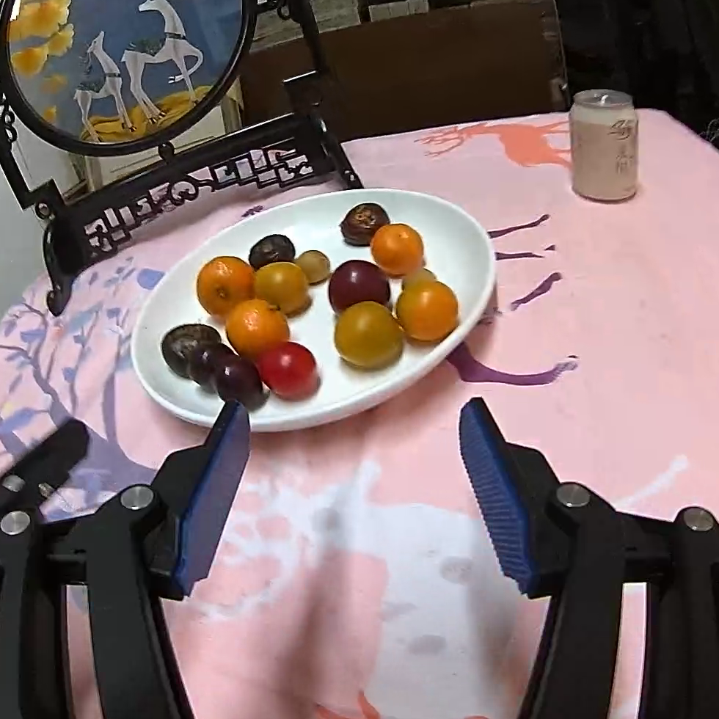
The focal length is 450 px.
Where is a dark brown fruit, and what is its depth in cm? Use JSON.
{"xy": [365, 217], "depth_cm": 36.7}
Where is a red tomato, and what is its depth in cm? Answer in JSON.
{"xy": [288, 373], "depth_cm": 24.1}
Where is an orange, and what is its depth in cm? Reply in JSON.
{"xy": [255, 326], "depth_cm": 26.0}
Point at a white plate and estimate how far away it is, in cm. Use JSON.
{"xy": [459, 250], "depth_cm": 31.3}
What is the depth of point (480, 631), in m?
0.135
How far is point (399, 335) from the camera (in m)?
0.249
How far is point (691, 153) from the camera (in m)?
0.382
